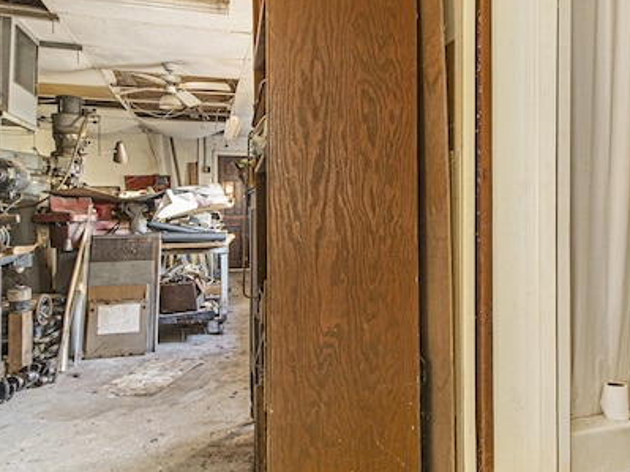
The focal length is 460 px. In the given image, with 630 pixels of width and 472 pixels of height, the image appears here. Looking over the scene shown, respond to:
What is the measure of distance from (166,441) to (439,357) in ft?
5.44

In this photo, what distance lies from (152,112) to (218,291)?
2.89m

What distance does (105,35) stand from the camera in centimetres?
357

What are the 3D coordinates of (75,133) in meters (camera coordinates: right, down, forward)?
(-2.50, -1.08, 5.03)

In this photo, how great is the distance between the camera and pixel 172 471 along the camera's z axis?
210 centimetres

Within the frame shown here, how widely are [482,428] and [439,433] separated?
5.2 inches

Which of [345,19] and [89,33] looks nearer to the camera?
[345,19]

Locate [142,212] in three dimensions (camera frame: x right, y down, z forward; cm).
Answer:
(-152, -22, 425)

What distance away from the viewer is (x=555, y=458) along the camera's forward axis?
4.18ft

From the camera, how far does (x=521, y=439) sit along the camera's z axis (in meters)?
1.32

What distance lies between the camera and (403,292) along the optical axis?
1387 millimetres

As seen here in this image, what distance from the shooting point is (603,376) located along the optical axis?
1.49 metres

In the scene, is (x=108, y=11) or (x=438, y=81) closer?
(x=438, y=81)

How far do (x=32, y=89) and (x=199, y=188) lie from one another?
5.41 ft

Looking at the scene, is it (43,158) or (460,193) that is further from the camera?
(43,158)

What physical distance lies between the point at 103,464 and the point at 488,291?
6.29ft

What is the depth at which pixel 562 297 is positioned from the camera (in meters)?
1.27

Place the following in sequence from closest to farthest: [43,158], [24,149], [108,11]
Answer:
[108,11]
[43,158]
[24,149]

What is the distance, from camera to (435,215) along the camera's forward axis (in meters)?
1.37

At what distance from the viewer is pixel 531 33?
127 cm

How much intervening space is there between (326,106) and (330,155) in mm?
144

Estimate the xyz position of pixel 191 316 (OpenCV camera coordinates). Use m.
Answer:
(-1.09, 0.72, 4.25)

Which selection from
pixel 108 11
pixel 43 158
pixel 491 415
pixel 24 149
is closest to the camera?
pixel 491 415
